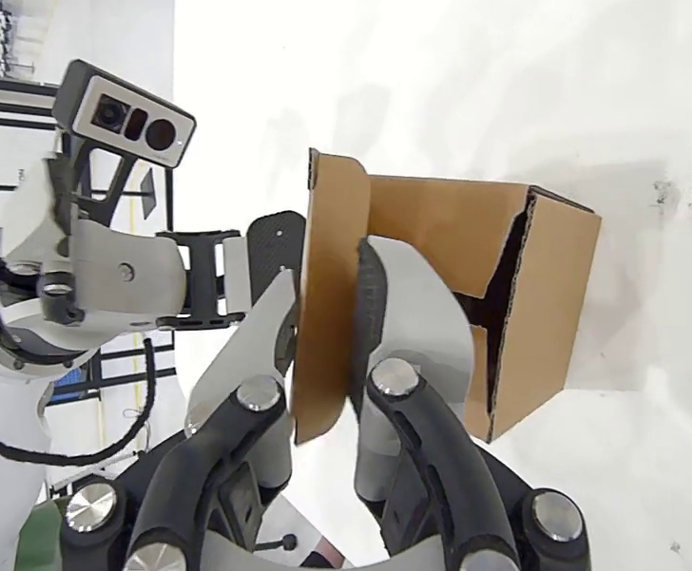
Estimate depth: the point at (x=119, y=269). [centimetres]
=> 19.2
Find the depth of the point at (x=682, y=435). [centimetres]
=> 17.6
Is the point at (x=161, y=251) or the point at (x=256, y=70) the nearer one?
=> point at (x=161, y=251)
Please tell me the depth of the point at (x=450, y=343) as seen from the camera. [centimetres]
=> 9.4
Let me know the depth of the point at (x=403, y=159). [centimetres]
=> 28.3
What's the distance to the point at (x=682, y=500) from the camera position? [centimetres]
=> 17.7
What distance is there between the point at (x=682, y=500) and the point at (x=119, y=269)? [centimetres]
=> 24.9
